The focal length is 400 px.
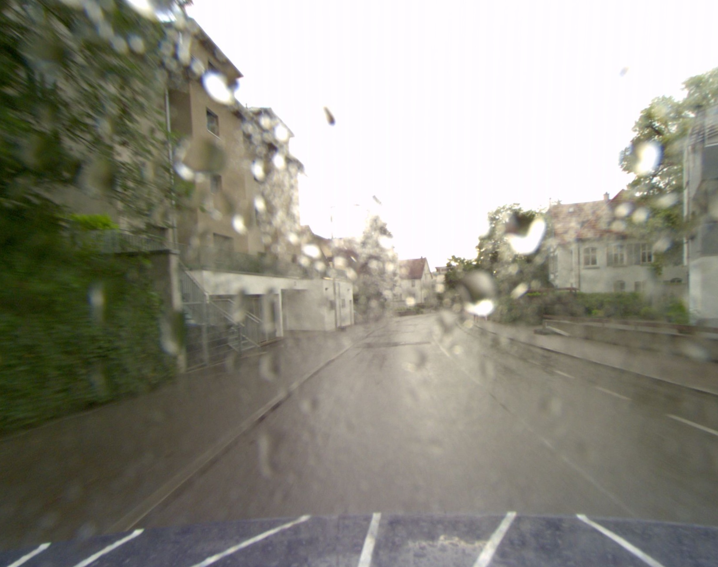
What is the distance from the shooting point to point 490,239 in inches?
2142

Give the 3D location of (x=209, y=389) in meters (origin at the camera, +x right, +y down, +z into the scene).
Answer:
(-3.00, 2.18, 8.10)

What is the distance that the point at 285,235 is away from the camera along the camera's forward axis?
27.3 metres

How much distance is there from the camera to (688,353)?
9187 mm

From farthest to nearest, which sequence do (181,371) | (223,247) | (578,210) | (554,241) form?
(554,241) > (578,210) > (223,247) > (181,371)

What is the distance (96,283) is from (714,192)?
19.1m

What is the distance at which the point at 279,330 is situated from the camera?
2114cm

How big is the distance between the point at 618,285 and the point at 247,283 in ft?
116

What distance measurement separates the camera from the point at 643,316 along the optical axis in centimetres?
2528

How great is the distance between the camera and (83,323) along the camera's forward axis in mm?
6314

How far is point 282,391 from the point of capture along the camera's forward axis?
309 inches

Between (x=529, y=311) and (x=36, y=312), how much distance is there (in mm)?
26900

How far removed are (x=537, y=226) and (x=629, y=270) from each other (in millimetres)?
19139

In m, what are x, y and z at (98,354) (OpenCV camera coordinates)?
(-3.95, 1.10, 6.21)

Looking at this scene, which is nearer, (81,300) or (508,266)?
(81,300)

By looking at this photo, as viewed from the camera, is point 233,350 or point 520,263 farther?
point 520,263

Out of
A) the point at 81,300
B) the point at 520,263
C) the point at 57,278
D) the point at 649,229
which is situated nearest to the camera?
the point at 81,300

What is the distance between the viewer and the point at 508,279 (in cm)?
5297

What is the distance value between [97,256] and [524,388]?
9.18 meters

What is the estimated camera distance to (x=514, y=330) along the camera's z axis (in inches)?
901

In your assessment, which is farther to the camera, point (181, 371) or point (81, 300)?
point (181, 371)

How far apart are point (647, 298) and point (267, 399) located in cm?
2815

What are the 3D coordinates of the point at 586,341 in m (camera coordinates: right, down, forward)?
(8.70, 2.22, 14.60)
